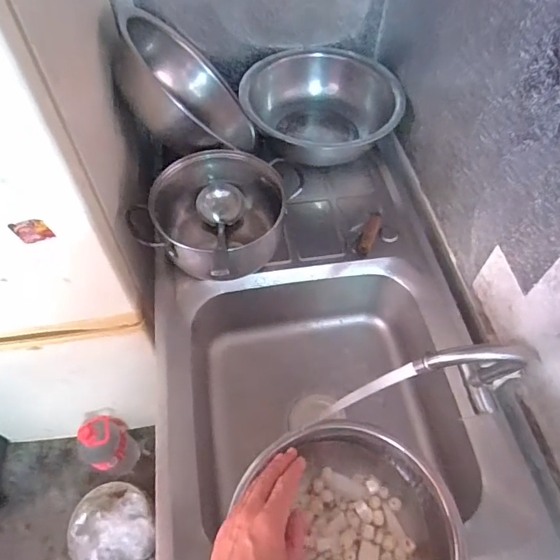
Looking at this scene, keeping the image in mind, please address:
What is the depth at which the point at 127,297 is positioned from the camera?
29.49 inches

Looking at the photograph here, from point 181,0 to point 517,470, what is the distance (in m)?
1.12

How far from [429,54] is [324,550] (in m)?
0.86

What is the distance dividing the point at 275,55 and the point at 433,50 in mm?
355

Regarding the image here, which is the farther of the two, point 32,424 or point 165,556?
point 32,424

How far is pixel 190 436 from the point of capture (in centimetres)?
64.6

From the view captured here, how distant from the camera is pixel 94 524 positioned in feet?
3.65

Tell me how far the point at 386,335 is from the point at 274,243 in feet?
0.98

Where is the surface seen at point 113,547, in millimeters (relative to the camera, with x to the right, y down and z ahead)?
(-394, 634, 1054)

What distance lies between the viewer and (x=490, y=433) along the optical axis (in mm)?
642

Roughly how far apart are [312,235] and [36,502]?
3.774 ft

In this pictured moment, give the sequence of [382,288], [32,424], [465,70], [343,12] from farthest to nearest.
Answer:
[32,424]
[343,12]
[382,288]
[465,70]

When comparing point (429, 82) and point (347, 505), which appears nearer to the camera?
point (347, 505)

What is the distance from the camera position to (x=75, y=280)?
68.3cm

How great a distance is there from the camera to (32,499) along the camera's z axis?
4.281 feet

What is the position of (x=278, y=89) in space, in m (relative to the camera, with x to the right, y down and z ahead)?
(-0.004, -0.432, 1.009)

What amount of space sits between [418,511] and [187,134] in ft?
2.38

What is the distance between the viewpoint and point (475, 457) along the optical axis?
64.5 cm

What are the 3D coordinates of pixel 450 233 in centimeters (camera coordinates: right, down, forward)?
(31.4, -8.6, 82.3)

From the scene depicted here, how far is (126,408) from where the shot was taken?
132.9 cm

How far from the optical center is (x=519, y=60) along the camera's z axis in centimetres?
58.4

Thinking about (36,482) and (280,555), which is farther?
(36,482)

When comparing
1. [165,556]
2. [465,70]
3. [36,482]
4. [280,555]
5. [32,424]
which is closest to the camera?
[280,555]
